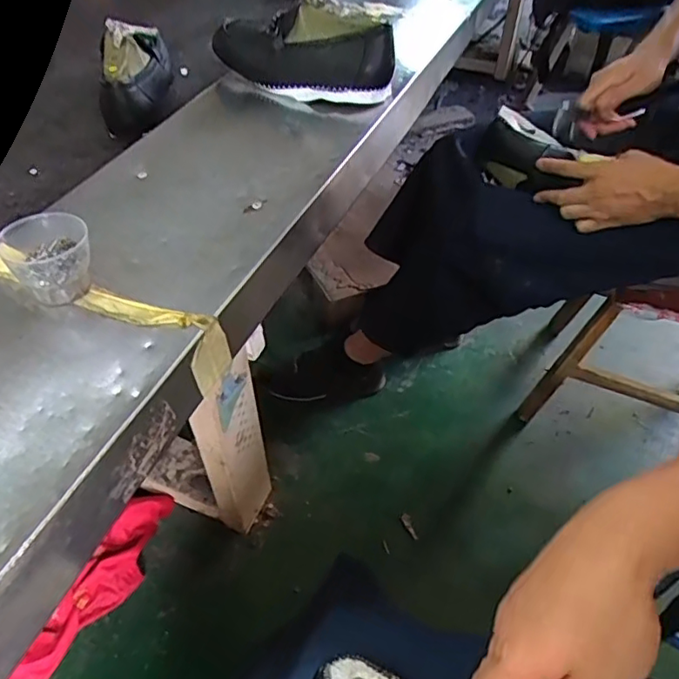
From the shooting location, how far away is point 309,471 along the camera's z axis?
3.706 ft

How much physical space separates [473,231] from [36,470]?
2.335 ft

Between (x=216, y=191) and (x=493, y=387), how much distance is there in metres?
0.911

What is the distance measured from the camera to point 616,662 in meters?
0.284

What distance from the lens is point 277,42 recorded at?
27.14 inches

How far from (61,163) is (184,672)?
2.487 feet

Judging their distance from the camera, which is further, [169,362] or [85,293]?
[85,293]

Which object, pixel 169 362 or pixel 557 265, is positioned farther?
pixel 557 265

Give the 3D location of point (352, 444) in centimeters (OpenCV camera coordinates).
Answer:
(2.5, 21.0, 116.0)

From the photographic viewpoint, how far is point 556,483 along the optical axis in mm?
1123

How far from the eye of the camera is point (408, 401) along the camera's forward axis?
124.5 cm

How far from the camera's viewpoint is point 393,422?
1.210 m

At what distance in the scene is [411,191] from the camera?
96.6 centimetres

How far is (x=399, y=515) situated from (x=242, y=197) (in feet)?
2.299

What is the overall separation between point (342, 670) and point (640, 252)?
0.641m

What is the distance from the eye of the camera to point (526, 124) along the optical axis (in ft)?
2.892

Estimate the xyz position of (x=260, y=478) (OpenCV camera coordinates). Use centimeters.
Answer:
(-13.6, 23.9, 99.9)

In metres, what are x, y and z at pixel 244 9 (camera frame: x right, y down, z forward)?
(-0.168, -0.580, 1.026)

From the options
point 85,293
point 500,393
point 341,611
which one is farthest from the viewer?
point 500,393

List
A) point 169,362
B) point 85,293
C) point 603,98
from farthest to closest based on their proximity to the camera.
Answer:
point 603,98 → point 85,293 → point 169,362

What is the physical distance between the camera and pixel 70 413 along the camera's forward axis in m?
0.387

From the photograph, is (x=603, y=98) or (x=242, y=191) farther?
(x=603, y=98)

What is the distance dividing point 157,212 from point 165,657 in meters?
0.725
